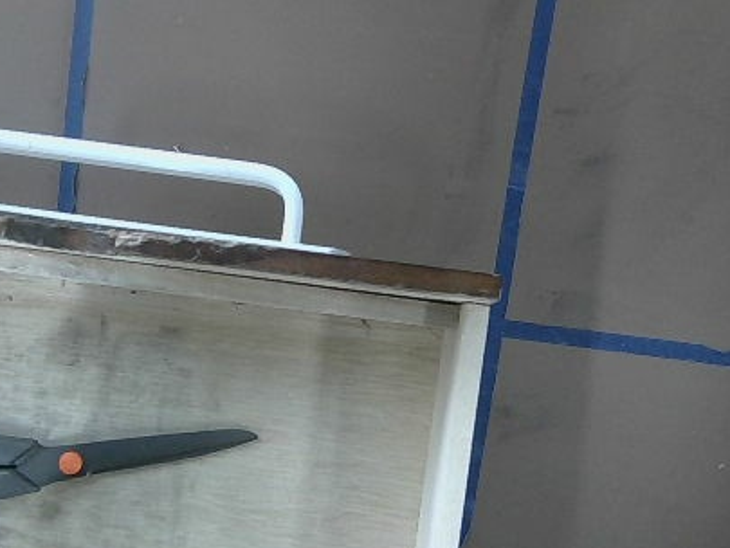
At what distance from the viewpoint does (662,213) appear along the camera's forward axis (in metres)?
0.46

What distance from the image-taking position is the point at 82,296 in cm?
36.0

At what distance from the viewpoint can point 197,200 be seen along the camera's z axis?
1.495ft

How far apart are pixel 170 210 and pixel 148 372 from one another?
0.412 ft

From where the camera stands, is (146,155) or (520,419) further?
(520,419)

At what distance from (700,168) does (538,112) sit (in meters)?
0.09

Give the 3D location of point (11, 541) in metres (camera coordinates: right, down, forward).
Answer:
(-0.154, 0.116, 0.351)

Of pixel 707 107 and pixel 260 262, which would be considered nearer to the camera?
pixel 260 262

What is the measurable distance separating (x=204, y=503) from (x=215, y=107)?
0.698 ft

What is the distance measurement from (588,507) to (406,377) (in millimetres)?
180

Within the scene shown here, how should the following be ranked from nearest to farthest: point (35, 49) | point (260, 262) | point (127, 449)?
point (260, 262), point (127, 449), point (35, 49)

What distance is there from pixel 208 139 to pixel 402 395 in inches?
7.32

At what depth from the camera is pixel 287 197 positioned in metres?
0.33

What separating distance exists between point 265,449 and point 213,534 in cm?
4.3

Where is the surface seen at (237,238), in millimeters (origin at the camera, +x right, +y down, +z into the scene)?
(-48, -13, 311)

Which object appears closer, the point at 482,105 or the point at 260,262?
the point at 260,262

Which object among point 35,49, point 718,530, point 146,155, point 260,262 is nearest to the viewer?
point 260,262

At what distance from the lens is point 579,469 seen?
0.47 m

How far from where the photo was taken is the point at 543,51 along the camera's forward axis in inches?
17.70

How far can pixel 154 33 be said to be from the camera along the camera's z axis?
44.6 centimetres

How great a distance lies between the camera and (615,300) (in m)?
0.46

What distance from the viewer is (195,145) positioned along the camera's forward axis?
0.45m

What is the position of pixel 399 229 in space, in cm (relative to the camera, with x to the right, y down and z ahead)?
(1.9, -2.4, 45.8)
